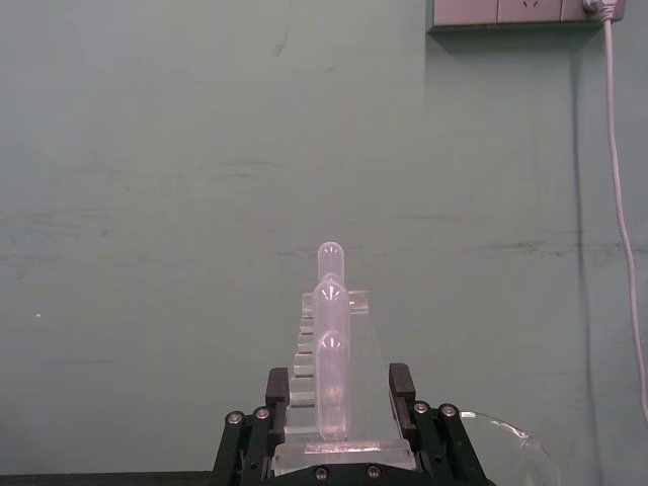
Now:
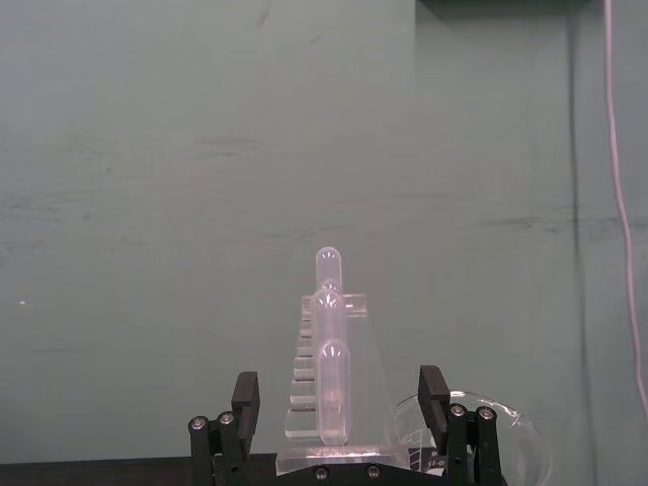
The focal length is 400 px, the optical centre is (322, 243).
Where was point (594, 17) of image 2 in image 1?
[596, 52]
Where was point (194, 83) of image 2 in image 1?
[213, 108]
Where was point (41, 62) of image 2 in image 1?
[68, 86]
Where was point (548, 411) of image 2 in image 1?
[553, 434]
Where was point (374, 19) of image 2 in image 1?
[386, 51]
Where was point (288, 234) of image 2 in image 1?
[299, 253]
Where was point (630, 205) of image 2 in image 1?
[633, 230]
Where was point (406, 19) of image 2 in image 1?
[417, 51]
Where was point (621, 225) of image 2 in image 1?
[624, 250]
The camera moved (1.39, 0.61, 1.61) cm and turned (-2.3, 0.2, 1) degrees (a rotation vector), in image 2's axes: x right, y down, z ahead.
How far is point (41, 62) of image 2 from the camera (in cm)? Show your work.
Same point in image 1: (68, 86)
Lens distortion: small
Without the rotation = (68, 86) rotated by (2.3, -0.2, -1) degrees = (59, 71)
Shift in x = 59 - 41 = 18 px
Pixels from centre = 59 - 322 = -263 px
Depth = (focal length * move right - pixels from centre * move ahead) / shift = (400 * 1.39 - (-263) * 1.61) / 18 = (556 - (-423.43)) / 18 = 979.43 / 18 = 54.4 cm
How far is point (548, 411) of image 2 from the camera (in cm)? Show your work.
Same point in image 1: (553, 434)
Lens distortion: small
Without the rotation = (553, 434) rotated by (2.3, -0.2, -1) degrees = (550, 410)
Shift in x = 550 - 548 = 2 px, too small to triangulate
Depth ~ 70.9 cm
